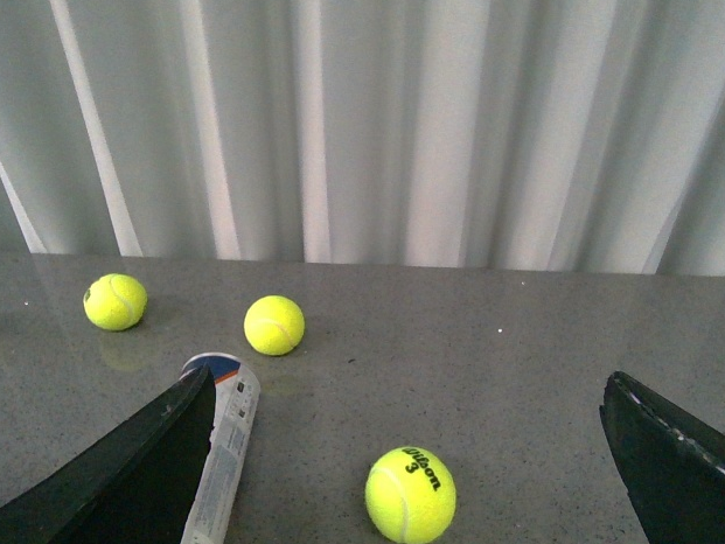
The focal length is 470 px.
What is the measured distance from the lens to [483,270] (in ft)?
2.369

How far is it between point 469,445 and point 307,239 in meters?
0.406

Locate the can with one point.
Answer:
(221, 440)

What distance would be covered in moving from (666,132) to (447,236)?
1.066 feet

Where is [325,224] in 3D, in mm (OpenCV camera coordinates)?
(-56, -71, 699)

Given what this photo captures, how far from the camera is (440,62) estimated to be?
0.583 metres

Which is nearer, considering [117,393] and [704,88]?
[117,393]

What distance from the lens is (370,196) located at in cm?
69.2

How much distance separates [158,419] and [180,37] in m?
0.624

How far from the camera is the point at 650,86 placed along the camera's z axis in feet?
2.003

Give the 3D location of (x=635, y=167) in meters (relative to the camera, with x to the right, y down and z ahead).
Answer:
(0.394, -0.151, 0.666)

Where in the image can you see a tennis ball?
[410,495]

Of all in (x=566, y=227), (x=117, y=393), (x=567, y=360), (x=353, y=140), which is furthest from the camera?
(x=566, y=227)

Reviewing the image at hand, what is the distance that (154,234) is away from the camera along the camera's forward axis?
72.2 cm

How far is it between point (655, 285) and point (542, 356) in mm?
290

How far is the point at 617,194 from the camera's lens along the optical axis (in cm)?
69.4

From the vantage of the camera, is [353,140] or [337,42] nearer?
[337,42]

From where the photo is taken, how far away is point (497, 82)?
1.991 ft

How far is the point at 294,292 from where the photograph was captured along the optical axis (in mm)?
654
